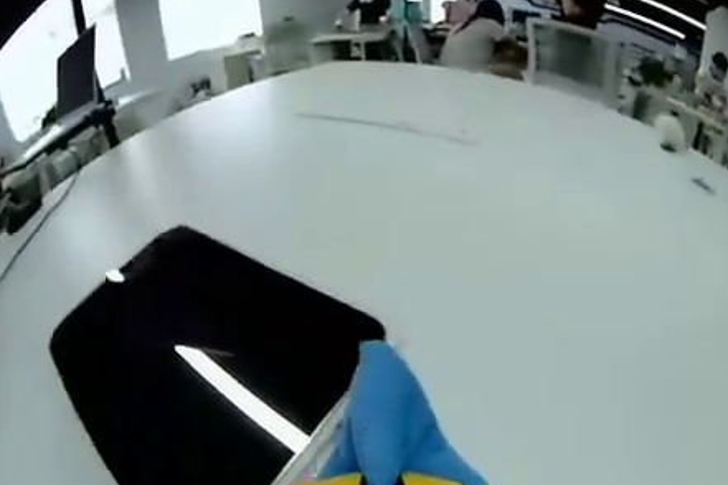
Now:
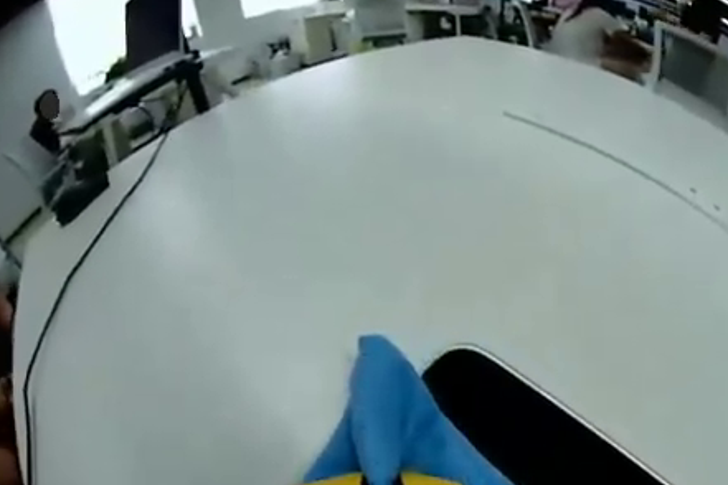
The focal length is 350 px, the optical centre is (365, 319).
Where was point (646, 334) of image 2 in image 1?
[300, 202]
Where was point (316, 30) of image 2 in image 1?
[234, 68]
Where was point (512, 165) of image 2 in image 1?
[270, 144]
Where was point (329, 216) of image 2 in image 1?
[150, 193]
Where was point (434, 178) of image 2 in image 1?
[215, 162]
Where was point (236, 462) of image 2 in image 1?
[75, 294]
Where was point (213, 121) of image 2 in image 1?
[121, 151]
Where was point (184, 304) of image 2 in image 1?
[73, 246]
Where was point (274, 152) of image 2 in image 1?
[140, 168]
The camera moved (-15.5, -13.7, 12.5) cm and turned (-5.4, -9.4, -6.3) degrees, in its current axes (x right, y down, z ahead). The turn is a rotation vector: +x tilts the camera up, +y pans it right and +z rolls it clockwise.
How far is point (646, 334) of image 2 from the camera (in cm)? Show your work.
Same point in image 1: (300, 202)
Lens distortion: too large to triangulate
Depth ≈ 15.0 cm
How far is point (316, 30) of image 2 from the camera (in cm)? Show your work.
Same point in image 1: (234, 68)
Lens distortion: too large to triangulate
Depth ≈ 303.1 cm
